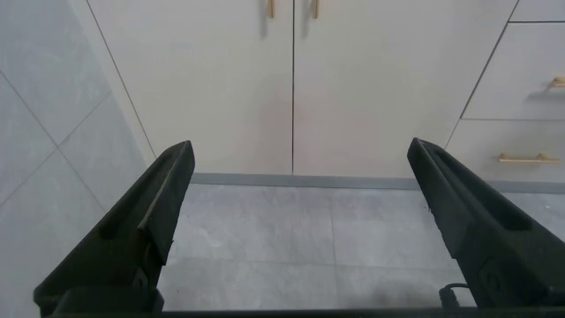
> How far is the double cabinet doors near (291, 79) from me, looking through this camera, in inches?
Approximately 26.2 inches.
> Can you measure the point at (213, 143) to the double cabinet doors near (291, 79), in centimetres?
Approximately 29.6 centimetres.
